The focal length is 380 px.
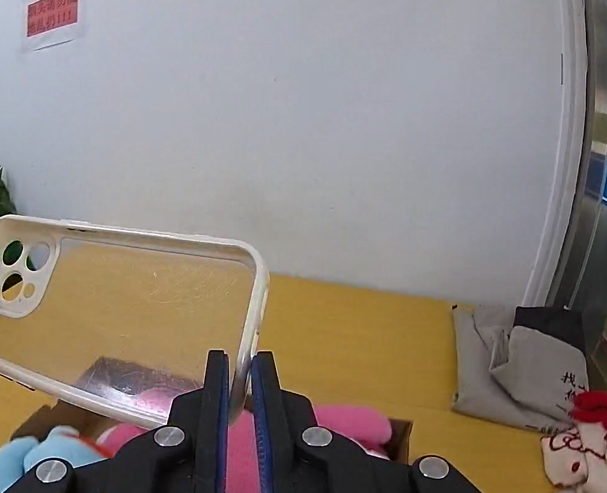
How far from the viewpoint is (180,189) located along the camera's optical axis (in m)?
0.938

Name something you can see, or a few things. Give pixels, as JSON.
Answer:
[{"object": "clear phone case", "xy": [116, 312]}]

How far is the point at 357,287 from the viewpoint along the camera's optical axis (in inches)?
37.51

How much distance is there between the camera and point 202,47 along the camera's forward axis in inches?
31.45

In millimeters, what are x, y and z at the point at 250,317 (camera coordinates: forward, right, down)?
(125, -18, 24)

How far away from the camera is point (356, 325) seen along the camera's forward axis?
31.16 inches

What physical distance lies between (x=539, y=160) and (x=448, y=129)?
0.819ft

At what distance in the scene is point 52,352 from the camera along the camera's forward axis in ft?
0.407

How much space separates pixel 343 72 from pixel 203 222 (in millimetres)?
516

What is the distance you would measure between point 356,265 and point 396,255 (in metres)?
0.104

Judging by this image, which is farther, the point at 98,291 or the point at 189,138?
the point at 189,138

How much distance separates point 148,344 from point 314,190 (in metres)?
0.785

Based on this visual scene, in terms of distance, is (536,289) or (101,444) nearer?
(101,444)

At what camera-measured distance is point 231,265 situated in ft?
0.448

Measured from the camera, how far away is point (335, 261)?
37.17 inches

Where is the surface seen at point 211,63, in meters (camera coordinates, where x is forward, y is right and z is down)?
(0.811, -0.201, -0.440)

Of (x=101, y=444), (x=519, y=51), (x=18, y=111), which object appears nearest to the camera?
(x=101, y=444)

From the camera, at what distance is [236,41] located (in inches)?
30.90
